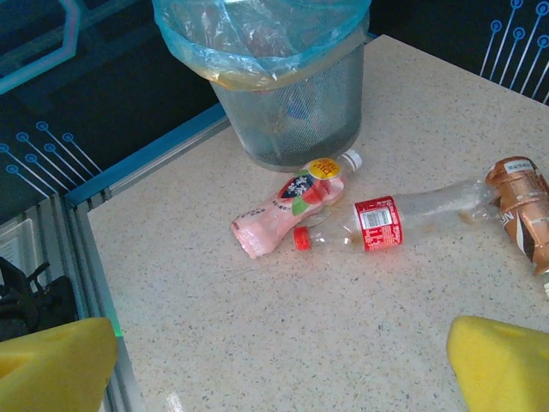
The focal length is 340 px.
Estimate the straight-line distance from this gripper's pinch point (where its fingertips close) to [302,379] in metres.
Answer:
0.32

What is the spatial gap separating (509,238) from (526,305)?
3.27 inches

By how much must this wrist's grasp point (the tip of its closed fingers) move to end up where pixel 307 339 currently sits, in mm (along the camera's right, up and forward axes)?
(36, -118, 299)

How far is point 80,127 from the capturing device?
2.009ft

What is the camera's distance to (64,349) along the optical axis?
0.07 m

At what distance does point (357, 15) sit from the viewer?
0.37 metres

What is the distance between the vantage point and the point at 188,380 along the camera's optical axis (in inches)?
15.63

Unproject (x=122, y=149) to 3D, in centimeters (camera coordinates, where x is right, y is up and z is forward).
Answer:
(-31.4, 12.2, 68.3)

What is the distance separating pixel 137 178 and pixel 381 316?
0.51 meters

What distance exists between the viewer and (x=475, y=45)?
55.1 centimetres

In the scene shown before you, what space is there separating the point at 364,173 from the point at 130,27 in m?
0.45

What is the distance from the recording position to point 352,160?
47.2cm

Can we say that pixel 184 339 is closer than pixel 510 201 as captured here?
No

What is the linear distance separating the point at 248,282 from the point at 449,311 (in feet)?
0.81

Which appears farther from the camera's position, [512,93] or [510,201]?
[512,93]

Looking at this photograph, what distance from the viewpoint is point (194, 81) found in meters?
0.67

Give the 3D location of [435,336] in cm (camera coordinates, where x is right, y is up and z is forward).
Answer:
(17.4, -13.9, 36.3)

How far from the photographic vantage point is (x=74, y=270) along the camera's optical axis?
0.54 m

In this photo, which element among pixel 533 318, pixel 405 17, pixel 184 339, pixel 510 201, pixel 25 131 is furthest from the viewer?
pixel 405 17

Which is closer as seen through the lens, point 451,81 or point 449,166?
point 449,166

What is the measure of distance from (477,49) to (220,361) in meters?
0.62

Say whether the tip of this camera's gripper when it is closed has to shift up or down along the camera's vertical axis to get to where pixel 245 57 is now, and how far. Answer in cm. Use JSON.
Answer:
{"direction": "up", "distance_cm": 19.6}

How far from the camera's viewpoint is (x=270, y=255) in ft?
1.54

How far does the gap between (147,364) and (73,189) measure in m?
0.43

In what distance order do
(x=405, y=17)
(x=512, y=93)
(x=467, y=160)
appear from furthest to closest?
(x=405, y=17) > (x=512, y=93) > (x=467, y=160)

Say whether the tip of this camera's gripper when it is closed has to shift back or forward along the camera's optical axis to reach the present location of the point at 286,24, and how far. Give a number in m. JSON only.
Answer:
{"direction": "forward", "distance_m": 0.239}

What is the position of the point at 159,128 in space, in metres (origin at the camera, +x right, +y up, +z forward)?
(-0.243, 0.169, 0.698)
